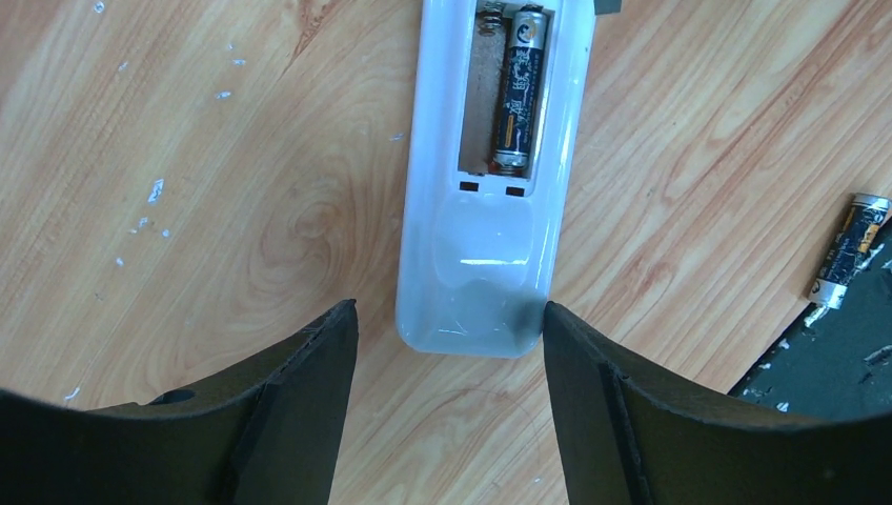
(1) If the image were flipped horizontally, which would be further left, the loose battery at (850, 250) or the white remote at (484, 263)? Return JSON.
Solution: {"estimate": "the loose battery"}
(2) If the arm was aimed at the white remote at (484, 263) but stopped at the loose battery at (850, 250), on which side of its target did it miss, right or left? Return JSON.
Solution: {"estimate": "right"}
